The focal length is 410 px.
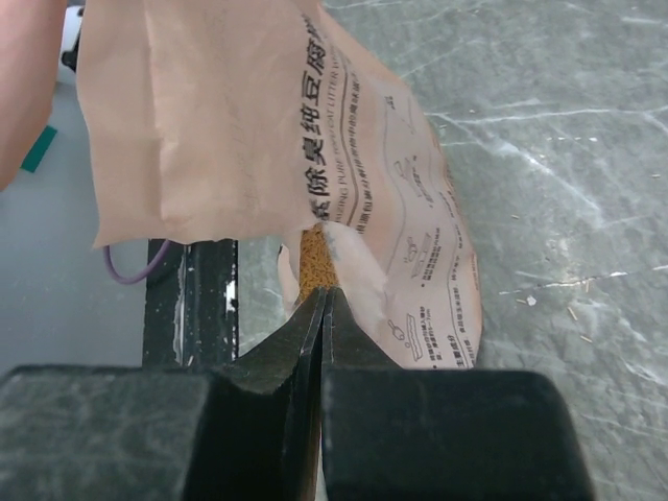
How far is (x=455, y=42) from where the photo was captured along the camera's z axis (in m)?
0.370

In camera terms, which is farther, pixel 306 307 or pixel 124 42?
pixel 306 307

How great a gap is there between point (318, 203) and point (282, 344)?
0.239ft

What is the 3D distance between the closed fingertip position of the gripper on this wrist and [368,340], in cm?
5.5

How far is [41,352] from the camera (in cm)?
49.7

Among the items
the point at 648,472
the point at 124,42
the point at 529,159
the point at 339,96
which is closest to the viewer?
the point at 124,42

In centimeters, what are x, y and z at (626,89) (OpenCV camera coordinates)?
(21.0, -11.7, 29.9)

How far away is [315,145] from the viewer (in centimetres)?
15.3

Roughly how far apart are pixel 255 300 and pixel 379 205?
235 millimetres

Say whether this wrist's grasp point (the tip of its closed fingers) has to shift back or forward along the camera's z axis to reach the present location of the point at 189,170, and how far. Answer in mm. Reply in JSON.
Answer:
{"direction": "back", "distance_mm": 42}

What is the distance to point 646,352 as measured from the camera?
25.4 cm

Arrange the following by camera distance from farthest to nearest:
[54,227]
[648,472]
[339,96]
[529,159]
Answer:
[54,227] > [529,159] > [648,472] > [339,96]

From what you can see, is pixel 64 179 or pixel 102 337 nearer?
pixel 102 337

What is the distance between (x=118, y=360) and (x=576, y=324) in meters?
0.436

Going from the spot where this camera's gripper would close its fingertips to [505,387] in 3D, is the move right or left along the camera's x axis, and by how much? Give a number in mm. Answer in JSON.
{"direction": "right", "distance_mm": 18}

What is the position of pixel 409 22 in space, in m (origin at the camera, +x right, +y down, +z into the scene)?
(0.066, -0.220, 0.397)

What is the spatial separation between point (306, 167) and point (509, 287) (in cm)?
20.9

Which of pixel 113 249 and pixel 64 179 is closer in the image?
pixel 113 249

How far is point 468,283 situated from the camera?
10.74 inches

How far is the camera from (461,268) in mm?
269

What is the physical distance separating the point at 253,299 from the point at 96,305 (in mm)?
221

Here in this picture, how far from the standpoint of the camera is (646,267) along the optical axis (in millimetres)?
265

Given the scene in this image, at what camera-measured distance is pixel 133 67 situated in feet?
0.326

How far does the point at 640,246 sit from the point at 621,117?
0.321 ft

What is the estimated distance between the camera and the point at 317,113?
155 millimetres

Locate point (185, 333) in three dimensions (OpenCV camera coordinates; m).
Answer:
(-0.156, 0.085, 0.408)

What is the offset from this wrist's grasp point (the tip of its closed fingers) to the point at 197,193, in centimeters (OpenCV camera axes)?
(-3.3, -3.3, -4.0)
